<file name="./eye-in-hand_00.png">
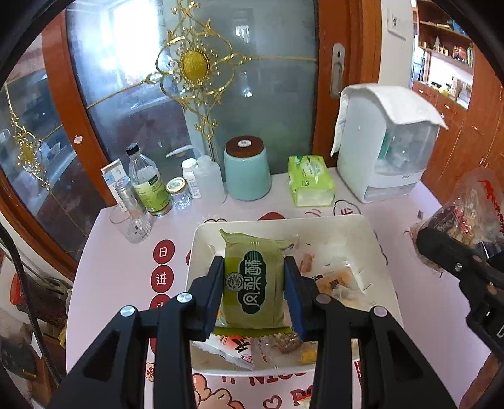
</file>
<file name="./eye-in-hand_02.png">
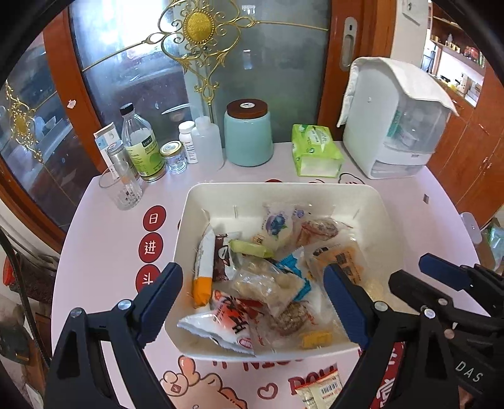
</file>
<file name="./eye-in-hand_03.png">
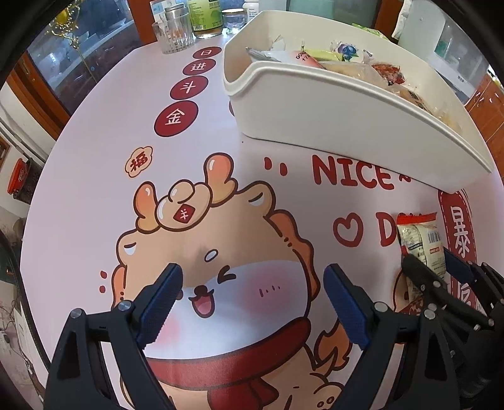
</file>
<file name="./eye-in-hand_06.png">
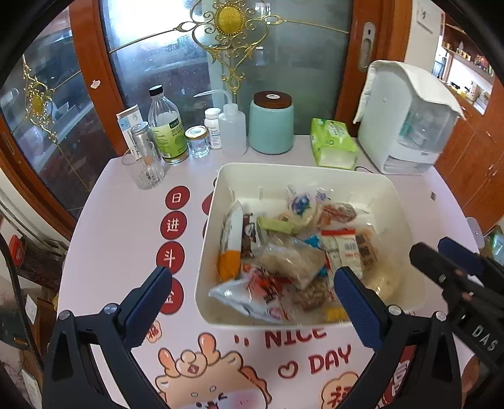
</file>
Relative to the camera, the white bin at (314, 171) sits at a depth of 30.6 cm.
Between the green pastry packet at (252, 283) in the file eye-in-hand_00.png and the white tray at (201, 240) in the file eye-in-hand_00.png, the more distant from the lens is the white tray.
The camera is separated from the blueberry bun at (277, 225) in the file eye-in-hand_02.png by 29.1 cm.
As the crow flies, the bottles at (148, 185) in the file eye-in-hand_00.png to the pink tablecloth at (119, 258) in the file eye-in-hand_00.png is 19.5 cm.
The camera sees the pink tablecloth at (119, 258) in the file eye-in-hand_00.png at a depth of 38.9 cm.
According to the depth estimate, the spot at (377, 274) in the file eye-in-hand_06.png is 22.1 cm from the camera.
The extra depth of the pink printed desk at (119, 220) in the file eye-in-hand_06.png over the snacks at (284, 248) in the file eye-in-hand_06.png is 9.8 cm.
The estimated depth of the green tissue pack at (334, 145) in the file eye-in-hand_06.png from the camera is 38.1 cm.
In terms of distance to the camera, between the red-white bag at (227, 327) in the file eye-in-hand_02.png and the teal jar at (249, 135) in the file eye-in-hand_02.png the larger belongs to the teal jar.
